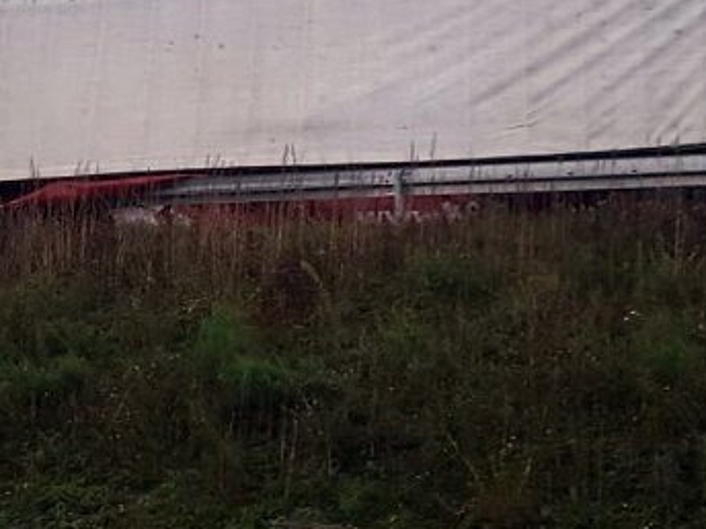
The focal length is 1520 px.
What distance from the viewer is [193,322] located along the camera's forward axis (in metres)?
9.81

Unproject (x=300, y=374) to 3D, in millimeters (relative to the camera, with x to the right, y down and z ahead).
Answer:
(-291, 600, 8461)

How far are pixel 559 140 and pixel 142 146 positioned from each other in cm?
369

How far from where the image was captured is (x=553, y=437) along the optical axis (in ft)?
23.7

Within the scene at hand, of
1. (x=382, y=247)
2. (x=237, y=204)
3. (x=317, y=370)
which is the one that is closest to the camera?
(x=317, y=370)

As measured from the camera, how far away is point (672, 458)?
6861mm

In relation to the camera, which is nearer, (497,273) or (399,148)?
(497,273)

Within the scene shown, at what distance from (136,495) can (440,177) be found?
17.8 feet

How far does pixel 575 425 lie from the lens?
736 cm

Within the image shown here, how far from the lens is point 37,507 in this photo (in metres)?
7.62

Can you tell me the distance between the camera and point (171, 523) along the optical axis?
719 centimetres

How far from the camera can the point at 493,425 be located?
24.5 feet

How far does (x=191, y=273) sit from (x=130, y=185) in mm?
2886

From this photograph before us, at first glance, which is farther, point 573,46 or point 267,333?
point 573,46

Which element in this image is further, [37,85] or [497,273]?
[37,85]

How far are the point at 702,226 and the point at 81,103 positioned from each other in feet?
20.3

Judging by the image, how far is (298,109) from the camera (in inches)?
525

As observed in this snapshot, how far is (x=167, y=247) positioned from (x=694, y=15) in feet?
16.1

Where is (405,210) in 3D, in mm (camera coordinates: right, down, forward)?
(413, -436, 12084)

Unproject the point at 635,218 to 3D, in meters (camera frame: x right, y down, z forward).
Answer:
(1.92, -0.32, 10.41)

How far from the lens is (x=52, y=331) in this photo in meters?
9.94

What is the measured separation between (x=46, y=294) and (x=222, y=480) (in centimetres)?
364

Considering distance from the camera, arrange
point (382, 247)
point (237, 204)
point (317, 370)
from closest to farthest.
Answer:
point (317, 370)
point (382, 247)
point (237, 204)
